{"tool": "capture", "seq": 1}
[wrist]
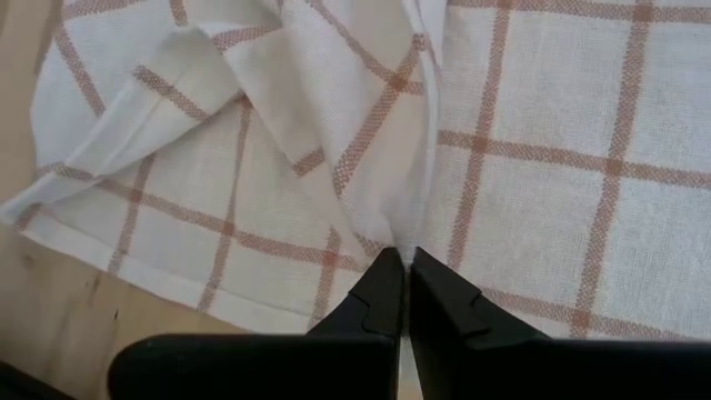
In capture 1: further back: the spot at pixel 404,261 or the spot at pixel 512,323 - The spot at pixel 404,261.
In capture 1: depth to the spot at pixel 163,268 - 0.18 metres.
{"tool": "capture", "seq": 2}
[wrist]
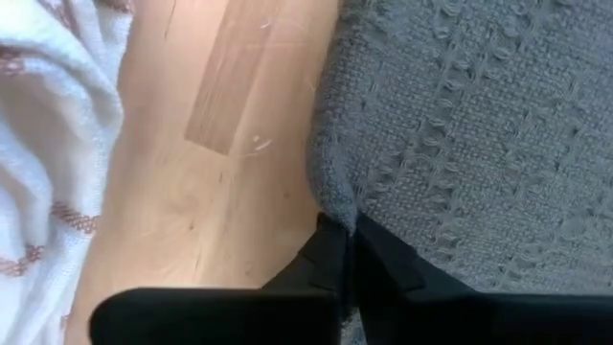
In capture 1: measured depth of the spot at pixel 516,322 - 0.06 metres.
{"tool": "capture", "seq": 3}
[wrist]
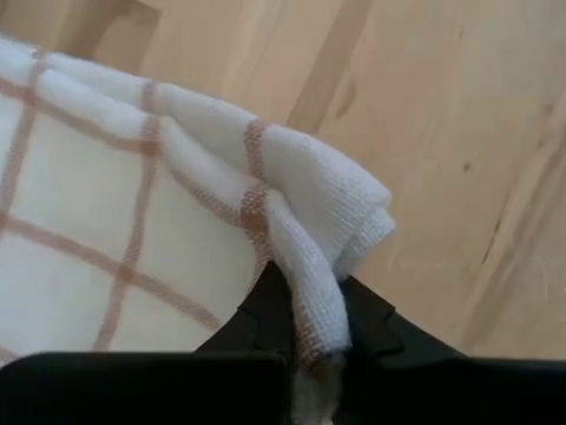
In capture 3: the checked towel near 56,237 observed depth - 0.17 metres.
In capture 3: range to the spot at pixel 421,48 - 0.17 metres.
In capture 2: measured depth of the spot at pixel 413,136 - 0.10 metres.
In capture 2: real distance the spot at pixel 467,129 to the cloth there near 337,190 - 0.04 metres.
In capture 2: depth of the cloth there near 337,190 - 0.09 metres.
